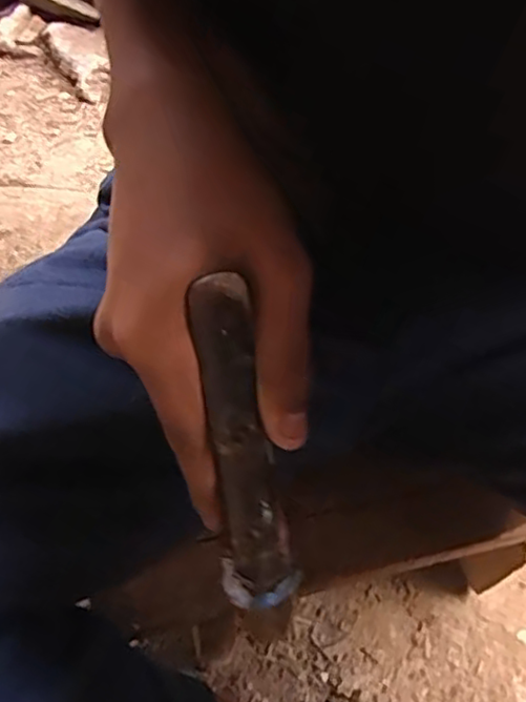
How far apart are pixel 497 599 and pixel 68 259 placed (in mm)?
430

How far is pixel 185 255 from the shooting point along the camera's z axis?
211 mm

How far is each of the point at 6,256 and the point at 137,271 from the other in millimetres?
520

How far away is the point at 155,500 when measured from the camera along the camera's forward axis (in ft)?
1.20

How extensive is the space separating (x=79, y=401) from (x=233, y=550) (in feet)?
0.36

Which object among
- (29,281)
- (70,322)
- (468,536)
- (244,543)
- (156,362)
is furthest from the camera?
(468,536)

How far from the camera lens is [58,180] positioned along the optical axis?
735mm

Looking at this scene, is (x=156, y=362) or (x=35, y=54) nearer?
(x=156, y=362)

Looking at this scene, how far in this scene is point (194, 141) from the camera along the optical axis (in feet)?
0.75

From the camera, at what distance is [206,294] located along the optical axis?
0.21 metres

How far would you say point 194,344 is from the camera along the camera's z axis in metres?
0.22

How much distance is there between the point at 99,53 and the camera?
79.5 centimetres

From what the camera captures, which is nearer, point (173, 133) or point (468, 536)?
point (173, 133)

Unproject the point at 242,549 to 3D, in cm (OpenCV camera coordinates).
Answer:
(-0.8, 6.8, 24.7)

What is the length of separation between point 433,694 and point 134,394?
35.8 cm

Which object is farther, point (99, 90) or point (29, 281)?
point (99, 90)

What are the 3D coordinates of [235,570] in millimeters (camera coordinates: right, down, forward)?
(-10, 75, 246)

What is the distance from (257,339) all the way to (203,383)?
0.90 inches

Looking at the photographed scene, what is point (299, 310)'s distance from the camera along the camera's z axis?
0.23 metres

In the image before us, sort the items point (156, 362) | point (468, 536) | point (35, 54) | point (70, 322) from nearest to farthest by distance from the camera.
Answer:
point (156, 362) < point (70, 322) < point (468, 536) < point (35, 54)

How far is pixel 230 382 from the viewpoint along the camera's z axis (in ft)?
0.74

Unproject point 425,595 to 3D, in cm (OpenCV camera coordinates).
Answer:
(12.4, 18.6, 56.9)

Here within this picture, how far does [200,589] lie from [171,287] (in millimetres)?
269
